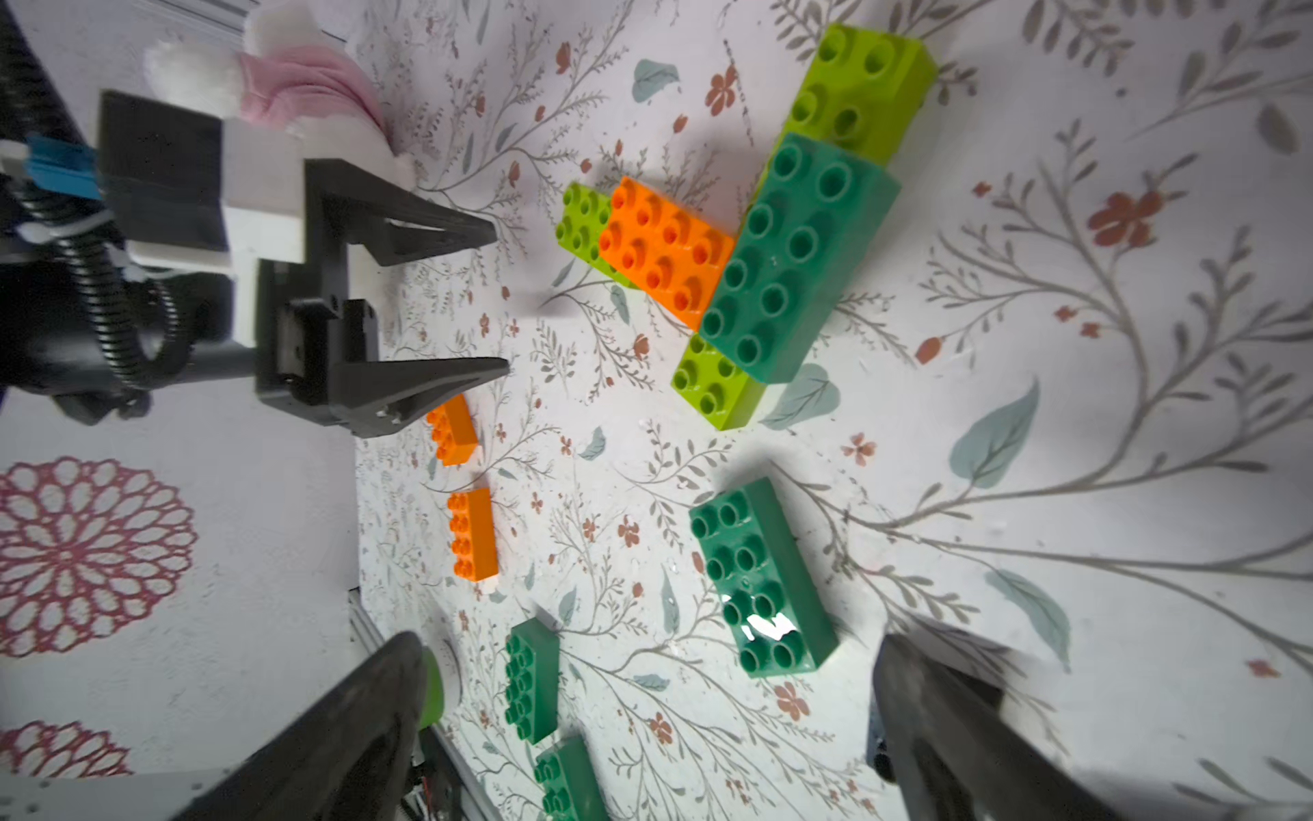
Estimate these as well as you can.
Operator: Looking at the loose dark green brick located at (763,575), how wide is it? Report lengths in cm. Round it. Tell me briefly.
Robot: About 3cm.
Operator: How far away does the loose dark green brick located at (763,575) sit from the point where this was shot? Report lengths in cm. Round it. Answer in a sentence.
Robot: It's 17cm away.
